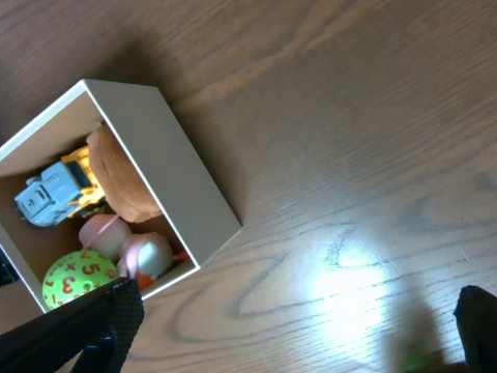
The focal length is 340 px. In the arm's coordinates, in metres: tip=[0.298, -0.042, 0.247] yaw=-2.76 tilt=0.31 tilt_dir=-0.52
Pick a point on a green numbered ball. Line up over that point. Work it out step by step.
Green numbered ball: at (82, 270)
Going straight down, the gripper lands at: (348, 173)
Error right in the image ≈ -0.253 m
Error up in the image ≈ -0.093 m
Image right, in the arm's axes = (cos(yaw), sin(yaw)) = (cos(-2.76), sin(-2.76)) = (-0.928, -0.372)
Image up, in the arm's axes = (-sin(yaw), cos(yaw)) = (0.372, -0.928)
Move = error right × image right + error up × image up = -0.253 × (-0.928, -0.372) + (-0.093) × (0.372, -0.928) = (0.200, 0.180) m
New position = tip + move = (0.298, -0.042) + (0.200, 0.180) = (0.498, 0.138) m
Length of the move = √(0.200² + 0.180²) = 0.269 m
Lined up before the move (within 0.02 m)? 0.269 ≥ 0.02, so no
